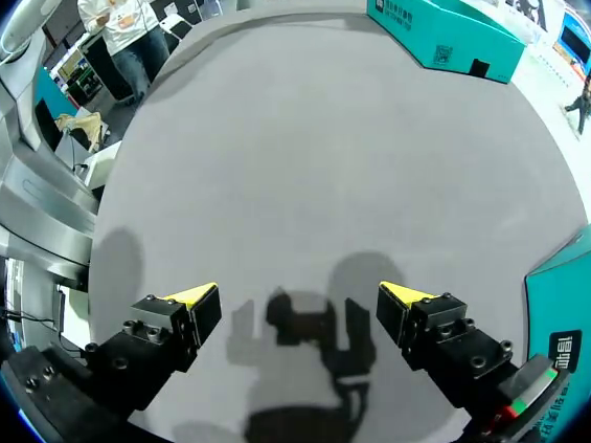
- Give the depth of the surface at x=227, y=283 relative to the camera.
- 21.1 cm.
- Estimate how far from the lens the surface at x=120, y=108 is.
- 157.7 cm.
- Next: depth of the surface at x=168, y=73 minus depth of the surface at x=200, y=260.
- 17.8 cm.
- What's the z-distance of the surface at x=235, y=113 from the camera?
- 29.7 cm.
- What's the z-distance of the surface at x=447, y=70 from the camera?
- 29.4 cm.
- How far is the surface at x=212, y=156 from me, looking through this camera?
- 27.1 cm.
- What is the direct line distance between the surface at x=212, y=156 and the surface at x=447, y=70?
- 47.6 cm.
